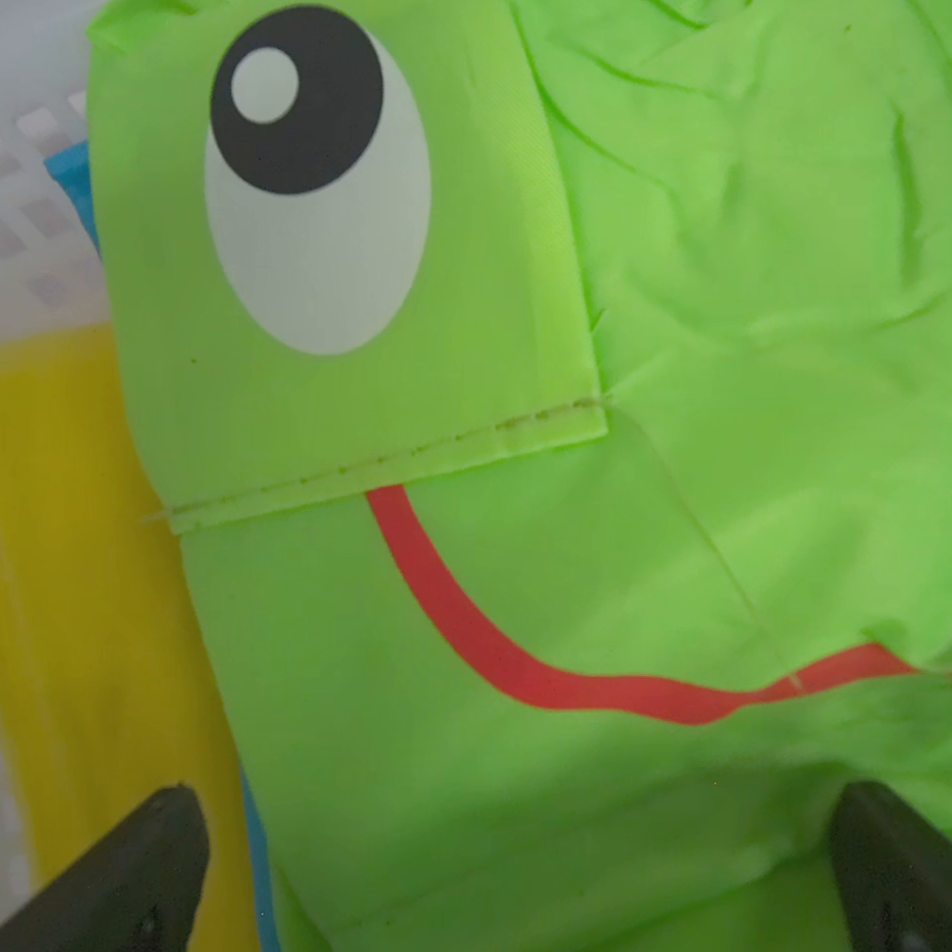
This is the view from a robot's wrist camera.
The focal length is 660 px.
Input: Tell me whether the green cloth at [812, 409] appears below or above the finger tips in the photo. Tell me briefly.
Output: In the photo, the green cloth at [812, 409] is above the finger tips.
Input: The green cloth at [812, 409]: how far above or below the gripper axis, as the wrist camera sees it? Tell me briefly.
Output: Looks like 0.041 meters up.
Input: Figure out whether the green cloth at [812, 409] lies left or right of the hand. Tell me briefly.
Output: I'm going with right.
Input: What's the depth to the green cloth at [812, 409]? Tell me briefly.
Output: Roughly 0.103 meters.
